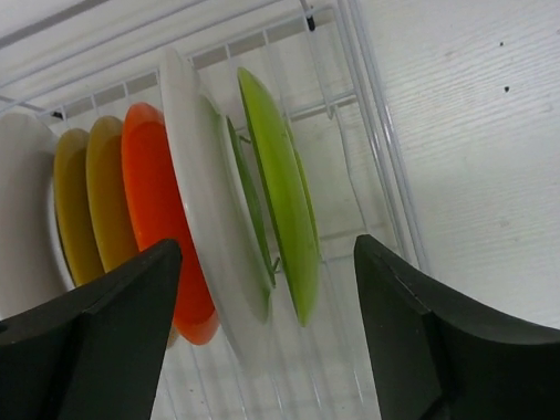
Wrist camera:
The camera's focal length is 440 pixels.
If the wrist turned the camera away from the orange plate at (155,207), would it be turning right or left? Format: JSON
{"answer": "right"}

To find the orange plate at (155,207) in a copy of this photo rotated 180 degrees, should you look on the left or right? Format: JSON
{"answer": "right"}

